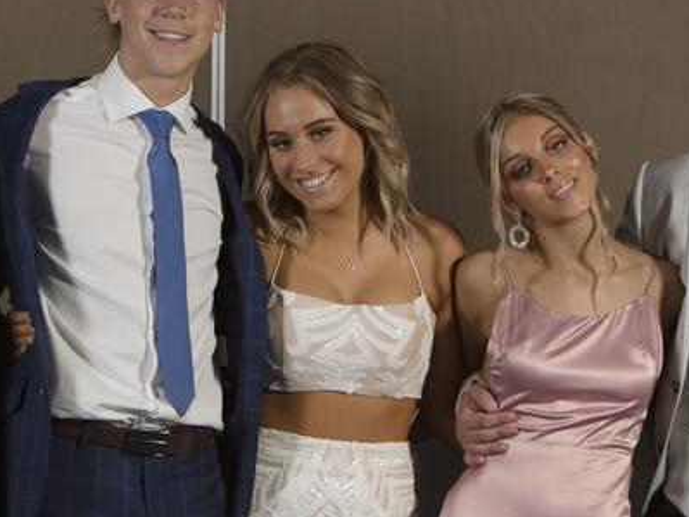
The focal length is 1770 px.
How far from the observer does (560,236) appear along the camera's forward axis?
3.12m

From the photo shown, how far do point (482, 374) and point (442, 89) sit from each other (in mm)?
1282

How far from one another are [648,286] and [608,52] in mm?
1255

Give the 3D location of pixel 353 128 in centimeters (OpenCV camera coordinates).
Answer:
(2, -23, 313)

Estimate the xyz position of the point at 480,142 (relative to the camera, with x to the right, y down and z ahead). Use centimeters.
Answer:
(24, -20, 315)

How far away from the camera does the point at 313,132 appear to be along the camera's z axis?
3.10 meters

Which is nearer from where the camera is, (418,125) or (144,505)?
(144,505)

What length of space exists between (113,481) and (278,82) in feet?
2.45

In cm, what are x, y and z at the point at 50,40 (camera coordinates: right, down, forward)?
(-69, -51, 428)

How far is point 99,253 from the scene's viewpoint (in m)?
2.99

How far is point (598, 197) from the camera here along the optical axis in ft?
10.5

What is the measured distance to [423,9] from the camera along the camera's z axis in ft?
13.8

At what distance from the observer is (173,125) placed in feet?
10.2

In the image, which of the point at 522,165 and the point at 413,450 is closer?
the point at 522,165

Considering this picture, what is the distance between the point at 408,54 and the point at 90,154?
1.35 m

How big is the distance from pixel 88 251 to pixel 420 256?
59 cm

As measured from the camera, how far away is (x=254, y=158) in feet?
10.5

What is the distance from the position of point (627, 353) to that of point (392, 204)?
19.9 inches

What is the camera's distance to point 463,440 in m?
3.07

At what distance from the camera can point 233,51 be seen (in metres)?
4.22

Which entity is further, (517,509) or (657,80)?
(657,80)
